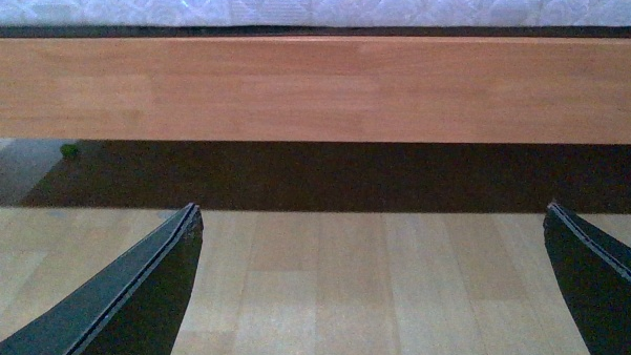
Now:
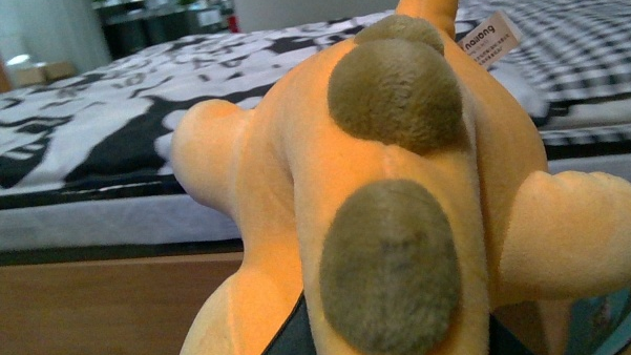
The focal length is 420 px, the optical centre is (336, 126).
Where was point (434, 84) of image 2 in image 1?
moved
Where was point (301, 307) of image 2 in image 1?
on the gripper
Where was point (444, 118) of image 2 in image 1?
moved
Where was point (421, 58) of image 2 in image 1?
moved
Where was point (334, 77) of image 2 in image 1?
moved
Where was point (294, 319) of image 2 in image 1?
on the gripper
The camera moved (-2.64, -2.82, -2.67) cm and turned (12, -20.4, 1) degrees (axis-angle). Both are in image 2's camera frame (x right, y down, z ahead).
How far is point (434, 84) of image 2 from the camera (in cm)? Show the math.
Match in image 1: it moved, so can't triangulate
Estimated depth: about 7.1 cm
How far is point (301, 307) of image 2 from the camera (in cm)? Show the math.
Match in image 1: it moves with the camera, so can't triangulate
Estimated depth: about 7.0 cm
